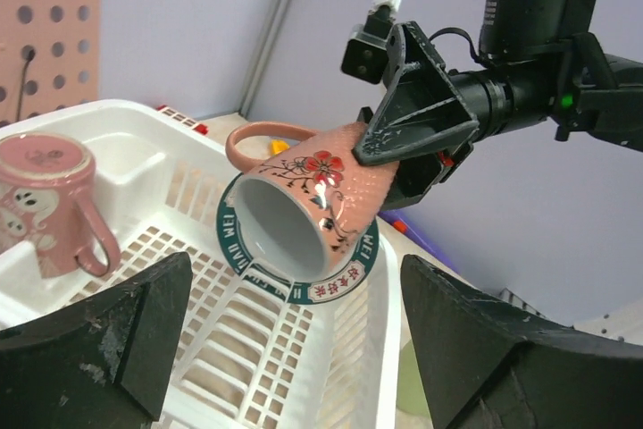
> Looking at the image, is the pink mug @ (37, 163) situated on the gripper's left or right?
left
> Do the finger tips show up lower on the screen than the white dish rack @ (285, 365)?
no
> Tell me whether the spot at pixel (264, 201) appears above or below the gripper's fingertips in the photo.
above
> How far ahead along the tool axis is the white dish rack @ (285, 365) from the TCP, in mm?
73 millimetres
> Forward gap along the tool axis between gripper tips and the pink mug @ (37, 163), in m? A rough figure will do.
0.17 metres
